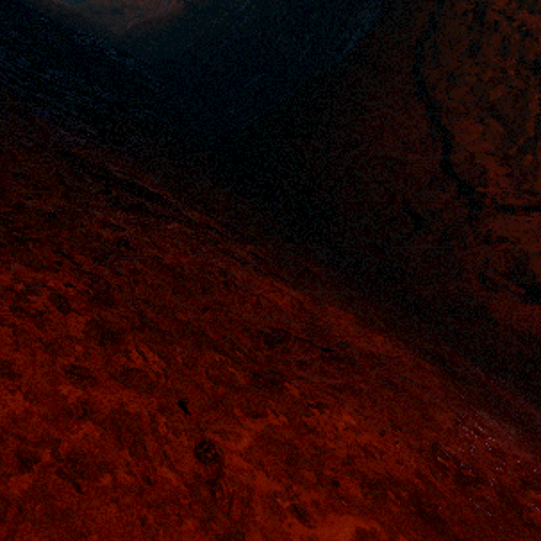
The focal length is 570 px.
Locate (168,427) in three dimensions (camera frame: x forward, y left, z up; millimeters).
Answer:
(1477, 266, -383)

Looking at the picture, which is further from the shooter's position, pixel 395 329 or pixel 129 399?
pixel 395 329

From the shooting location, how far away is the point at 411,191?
4.38m

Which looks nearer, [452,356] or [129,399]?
[129,399]

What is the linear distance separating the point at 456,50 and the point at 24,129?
347 cm

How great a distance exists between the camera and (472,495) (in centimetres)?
200

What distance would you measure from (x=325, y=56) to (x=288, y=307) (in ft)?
13.5

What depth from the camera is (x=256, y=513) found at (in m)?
1.43

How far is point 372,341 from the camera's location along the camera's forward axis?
284 centimetres

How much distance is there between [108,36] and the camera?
7.74 meters

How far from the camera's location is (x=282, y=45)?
6593mm

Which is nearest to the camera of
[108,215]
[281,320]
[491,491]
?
[491,491]

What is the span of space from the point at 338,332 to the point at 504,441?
2.35 ft

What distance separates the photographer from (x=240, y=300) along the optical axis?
2396 mm

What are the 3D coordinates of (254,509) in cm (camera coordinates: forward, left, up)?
(143, 5, -54)

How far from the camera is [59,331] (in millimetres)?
1532

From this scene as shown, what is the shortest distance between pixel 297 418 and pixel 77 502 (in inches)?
33.5

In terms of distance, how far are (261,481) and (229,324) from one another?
730 mm

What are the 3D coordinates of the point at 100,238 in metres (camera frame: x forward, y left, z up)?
(2.09, 0.65, 0.12)

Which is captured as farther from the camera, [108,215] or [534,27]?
[534,27]

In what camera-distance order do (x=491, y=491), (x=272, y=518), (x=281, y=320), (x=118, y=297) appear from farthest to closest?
(x=281, y=320), (x=491, y=491), (x=118, y=297), (x=272, y=518)

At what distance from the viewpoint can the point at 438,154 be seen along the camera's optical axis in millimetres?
4429

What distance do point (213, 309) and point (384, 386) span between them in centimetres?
74
